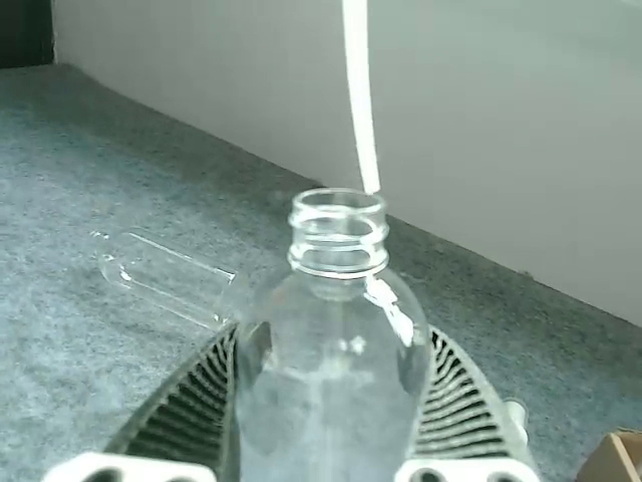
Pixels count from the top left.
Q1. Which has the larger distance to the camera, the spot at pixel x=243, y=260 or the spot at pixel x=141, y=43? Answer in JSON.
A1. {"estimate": "spot at pixel x=141, y=43"}

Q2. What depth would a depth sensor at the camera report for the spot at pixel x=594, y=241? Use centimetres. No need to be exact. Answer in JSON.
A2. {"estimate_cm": 41}

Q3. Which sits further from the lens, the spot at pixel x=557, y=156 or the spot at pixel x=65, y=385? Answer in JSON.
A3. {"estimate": "spot at pixel x=557, y=156"}

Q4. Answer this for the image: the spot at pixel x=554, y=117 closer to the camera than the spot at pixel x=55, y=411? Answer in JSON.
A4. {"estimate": false}

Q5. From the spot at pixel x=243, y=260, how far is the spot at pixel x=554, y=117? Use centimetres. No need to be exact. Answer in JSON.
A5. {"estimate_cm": 29}

